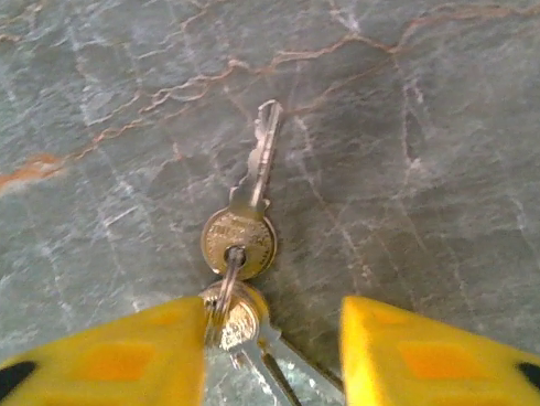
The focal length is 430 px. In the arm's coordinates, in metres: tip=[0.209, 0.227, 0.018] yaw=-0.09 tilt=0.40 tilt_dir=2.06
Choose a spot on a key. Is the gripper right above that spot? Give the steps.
Key: at (241, 224)
Where the gripper would land: (280, 308)
Error right in the picture ≈ -0.008 m
Error up in the picture ≈ 0.019 m
Picture right, in the arm's axes = (cos(yaw), sin(yaw)) = (cos(-0.09), sin(-0.09)) = (0.996, -0.090)
Picture up, in the arm's axes = (-sin(yaw), cos(yaw)) = (0.090, 0.996)
Move = error right × picture right + error up × picture up = -0.008 × (0.996, -0.090) + 0.019 × (0.090, 0.996) = (-0.006, 0.020) m
Target = tip + move = (0.209, 0.227) + (-0.006, 0.020) = (0.203, 0.247) m
Length of the move = √((-0.006)² + 0.020²) = 0.021 m
Lined up (within 0.02 m)? 0.021 ≥ 0.02, so no
